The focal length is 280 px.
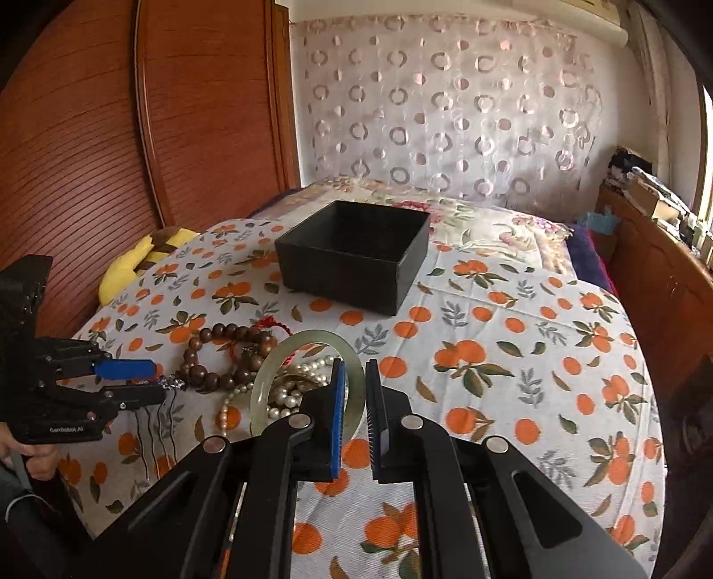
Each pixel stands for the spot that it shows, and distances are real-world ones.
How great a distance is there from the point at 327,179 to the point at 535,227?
3.639ft

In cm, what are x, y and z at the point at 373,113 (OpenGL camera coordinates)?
(13.7, 142.5, -173.7)

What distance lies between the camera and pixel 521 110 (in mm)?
1283

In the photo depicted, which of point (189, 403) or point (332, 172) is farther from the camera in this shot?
point (332, 172)

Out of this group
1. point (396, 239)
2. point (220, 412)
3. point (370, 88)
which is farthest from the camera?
point (370, 88)

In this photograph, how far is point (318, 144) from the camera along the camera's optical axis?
205.0 cm

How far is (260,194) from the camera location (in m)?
1.215

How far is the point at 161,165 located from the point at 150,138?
0.111 metres

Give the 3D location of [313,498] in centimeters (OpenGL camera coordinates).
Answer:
(-2.5, -11.6, -12.9)

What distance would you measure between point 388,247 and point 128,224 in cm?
87.0

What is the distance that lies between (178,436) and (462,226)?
3.657 ft

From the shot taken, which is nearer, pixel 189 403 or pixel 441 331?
pixel 189 403

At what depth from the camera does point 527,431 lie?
149mm

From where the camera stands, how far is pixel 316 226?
31.4 centimetres

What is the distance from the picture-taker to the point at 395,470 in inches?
2.60

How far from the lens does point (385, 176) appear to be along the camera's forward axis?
2030 mm

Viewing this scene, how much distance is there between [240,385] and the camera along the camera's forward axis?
0.622 feet

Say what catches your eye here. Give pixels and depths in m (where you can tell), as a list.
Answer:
- black box [352,263]: 0.230 m
- orange-print bed cover [535,356]: 0.199 m
- pale green bangle [308,383]
